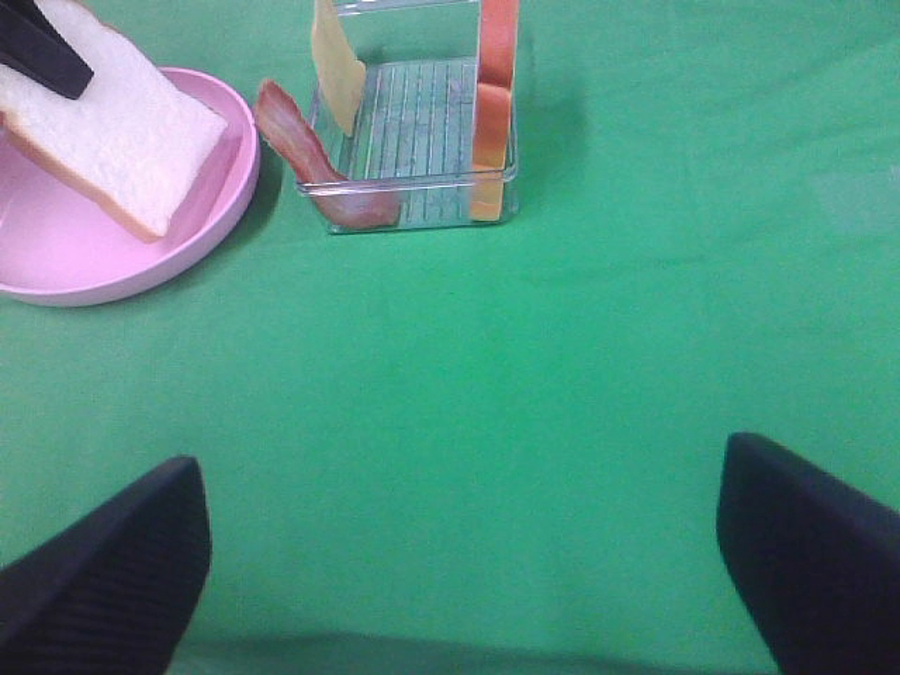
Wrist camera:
Operator: Suppose the fingertips of the gripper sit at the origin. Along the camera axes, x right, y down, z forward, where is the bread slice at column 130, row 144, in cm?
Robot: [-18.9, -13.1, 29.9]
